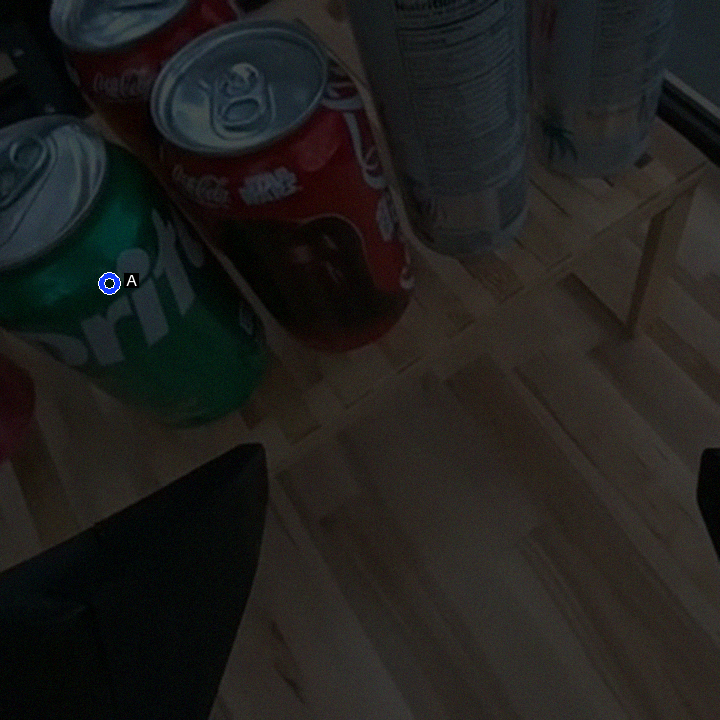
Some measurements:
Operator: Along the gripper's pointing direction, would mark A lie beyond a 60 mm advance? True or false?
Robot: true
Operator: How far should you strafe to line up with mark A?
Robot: In the left-right direction, mark A is displaced from the claw by 106 mm to the left.
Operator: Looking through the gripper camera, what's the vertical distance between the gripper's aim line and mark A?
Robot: In the wrist view, the vertical jog that puts the tool tip in line with mark A is 11 mm up.
